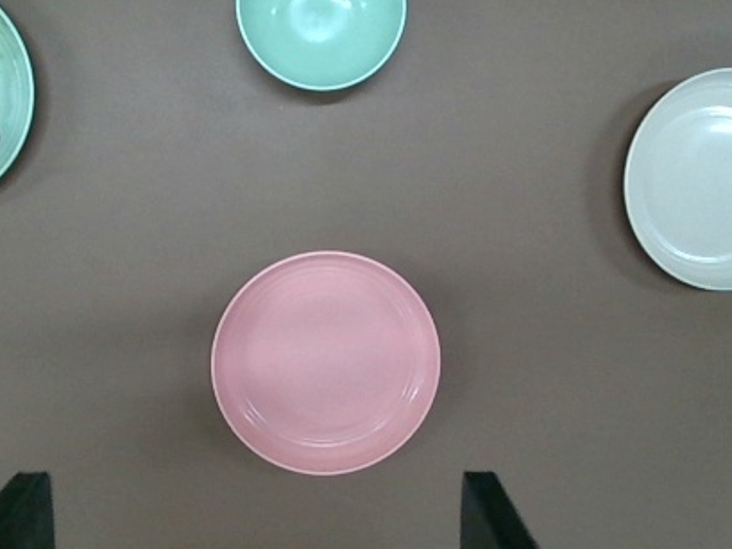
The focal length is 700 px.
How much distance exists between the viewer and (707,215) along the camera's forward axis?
2.110ft

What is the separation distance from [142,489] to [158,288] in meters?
0.182

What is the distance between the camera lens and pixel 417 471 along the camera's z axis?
65.3cm

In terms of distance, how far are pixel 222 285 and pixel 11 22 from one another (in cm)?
28.7

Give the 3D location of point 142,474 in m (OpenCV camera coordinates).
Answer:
(-0.200, 0.179, 0.616)

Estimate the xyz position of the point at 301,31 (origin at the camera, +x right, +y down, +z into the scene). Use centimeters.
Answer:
(-5.5, -20.7, 57.5)

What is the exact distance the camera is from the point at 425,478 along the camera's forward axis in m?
0.655

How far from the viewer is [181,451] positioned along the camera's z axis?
2.030ft

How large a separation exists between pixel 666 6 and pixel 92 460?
0.651 m

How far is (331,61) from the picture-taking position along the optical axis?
0.578 meters

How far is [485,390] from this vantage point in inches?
25.65

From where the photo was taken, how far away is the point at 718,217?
645 millimetres

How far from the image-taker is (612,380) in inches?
26.25

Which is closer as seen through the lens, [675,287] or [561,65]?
[561,65]

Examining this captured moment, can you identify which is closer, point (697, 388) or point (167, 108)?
point (167, 108)

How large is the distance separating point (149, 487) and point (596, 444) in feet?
1.349

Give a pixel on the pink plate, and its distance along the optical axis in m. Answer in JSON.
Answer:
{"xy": [324, 363], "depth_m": 0.623}

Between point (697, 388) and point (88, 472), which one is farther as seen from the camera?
point (697, 388)
